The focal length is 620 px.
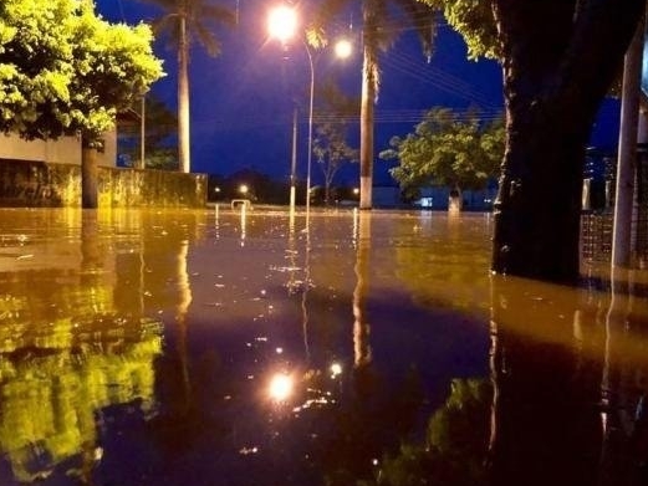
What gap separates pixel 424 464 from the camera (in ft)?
7.06

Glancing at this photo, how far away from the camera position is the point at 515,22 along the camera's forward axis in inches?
254

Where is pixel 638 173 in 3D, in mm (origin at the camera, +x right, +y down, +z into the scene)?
(4376, -968, 8598)

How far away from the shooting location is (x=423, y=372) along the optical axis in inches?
128

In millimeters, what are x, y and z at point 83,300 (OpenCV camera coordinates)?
(-1909, 455, 4987)

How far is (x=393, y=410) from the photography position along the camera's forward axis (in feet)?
8.78

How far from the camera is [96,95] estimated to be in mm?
19919

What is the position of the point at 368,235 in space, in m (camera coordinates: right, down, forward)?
(1.00, -0.17, 13.83)

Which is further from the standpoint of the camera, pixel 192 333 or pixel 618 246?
pixel 618 246

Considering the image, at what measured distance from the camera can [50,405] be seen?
2620 millimetres

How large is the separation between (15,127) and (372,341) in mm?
17246

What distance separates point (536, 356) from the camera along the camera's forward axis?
3.60 m

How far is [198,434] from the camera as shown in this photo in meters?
2.37

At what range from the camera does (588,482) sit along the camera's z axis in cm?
202

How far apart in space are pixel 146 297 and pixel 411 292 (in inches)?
94.6

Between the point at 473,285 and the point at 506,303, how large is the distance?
42.9 inches

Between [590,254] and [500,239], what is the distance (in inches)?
145

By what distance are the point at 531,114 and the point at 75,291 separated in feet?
15.5

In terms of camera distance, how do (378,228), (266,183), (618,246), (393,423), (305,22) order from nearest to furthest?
(393,423), (618,246), (378,228), (305,22), (266,183)

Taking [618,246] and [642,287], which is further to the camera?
[618,246]

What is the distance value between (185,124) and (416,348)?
113 ft

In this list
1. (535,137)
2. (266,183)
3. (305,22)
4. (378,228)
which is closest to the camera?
(535,137)

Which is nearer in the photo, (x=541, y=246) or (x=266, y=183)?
(x=541, y=246)
